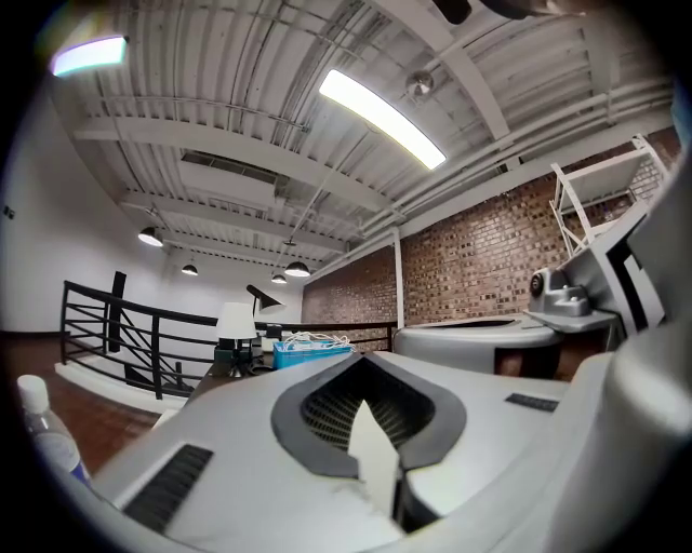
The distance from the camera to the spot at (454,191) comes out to 1.8 metres.
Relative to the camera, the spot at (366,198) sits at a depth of 2.2 metres.
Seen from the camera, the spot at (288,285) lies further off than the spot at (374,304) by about 2.2 metres.
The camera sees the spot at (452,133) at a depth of 1.3 metres.
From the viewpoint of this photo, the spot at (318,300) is 4.8 metres away.
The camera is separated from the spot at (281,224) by 3.2 metres.
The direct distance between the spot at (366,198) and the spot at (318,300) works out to 3.5 metres.
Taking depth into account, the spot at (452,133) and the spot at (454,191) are 0.8 metres apart.
